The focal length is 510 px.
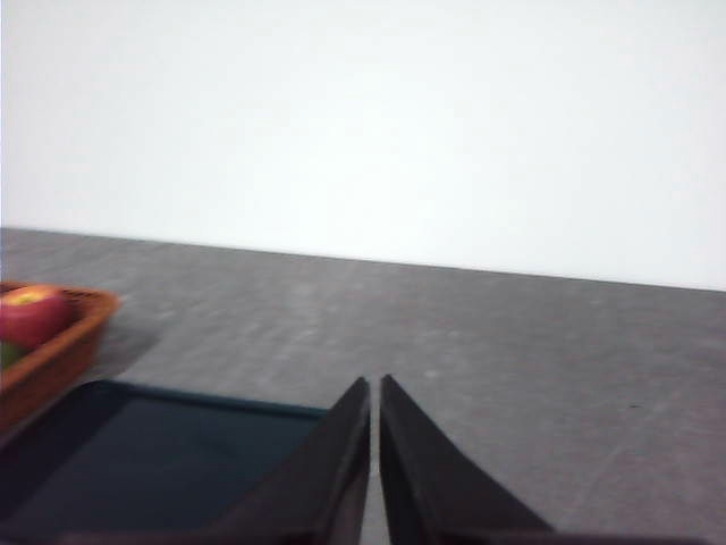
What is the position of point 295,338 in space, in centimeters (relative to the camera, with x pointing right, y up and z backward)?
(-8.6, -7.6, -57.2)

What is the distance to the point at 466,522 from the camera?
0.067 m

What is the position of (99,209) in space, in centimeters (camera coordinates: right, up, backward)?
(-44.7, 10.1, -84.3)

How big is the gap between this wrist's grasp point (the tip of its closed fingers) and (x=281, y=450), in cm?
31.7

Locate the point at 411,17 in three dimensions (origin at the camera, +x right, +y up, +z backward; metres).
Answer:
(0.049, 0.314, -0.637)

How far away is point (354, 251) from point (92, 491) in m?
0.480

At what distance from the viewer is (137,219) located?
83.6 cm

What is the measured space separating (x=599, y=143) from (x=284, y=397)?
0.494m

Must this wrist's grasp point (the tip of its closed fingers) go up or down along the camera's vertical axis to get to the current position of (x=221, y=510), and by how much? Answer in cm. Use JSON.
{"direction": "down", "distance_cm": 13.7}

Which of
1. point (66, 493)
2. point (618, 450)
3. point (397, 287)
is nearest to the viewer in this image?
point (66, 493)

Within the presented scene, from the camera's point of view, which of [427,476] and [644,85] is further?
[644,85]

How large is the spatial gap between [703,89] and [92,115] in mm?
834

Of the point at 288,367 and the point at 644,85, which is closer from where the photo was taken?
the point at 288,367

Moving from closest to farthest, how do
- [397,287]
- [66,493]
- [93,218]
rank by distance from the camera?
[66,493] → [397,287] → [93,218]

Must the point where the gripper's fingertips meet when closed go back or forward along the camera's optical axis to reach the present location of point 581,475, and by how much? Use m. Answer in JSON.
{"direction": "forward", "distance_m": 0.271}

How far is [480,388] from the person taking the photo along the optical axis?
19.33 inches

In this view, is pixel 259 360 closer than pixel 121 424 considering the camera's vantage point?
No

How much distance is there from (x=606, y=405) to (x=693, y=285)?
12.96 inches

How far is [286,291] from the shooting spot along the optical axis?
682 millimetres

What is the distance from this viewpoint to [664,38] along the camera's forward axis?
1.939 ft

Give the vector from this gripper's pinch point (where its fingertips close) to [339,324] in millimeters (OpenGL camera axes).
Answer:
(-39, -33, -479)

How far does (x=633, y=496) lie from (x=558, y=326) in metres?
0.250

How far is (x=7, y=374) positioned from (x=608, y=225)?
2.231 ft

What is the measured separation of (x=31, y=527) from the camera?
341mm

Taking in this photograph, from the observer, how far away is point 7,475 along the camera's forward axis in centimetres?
38.3

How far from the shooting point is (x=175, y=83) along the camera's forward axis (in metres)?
0.733

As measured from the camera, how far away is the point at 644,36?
595 mm
